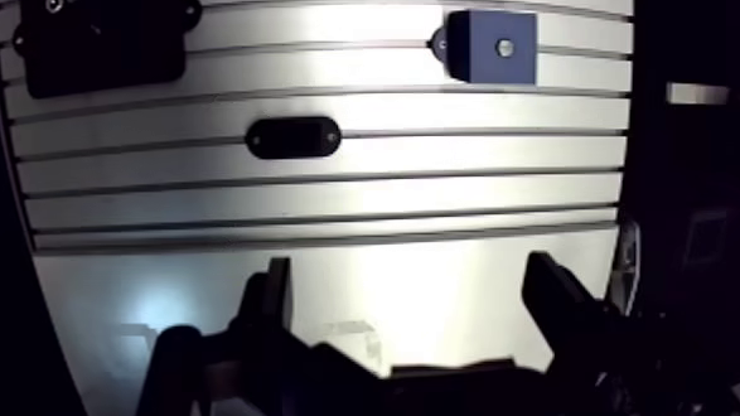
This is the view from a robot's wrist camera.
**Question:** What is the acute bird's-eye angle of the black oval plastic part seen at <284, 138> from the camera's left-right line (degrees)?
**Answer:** ~1 degree

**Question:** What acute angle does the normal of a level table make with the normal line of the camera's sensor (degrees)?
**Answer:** ~19 degrees

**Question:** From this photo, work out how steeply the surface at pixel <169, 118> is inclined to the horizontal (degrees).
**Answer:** ~0 degrees

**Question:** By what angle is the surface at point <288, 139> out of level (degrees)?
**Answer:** ~20 degrees

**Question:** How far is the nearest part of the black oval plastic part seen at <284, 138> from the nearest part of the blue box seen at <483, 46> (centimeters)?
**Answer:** ~13 centimeters

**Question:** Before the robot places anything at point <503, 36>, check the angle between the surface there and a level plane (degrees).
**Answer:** ~2 degrees

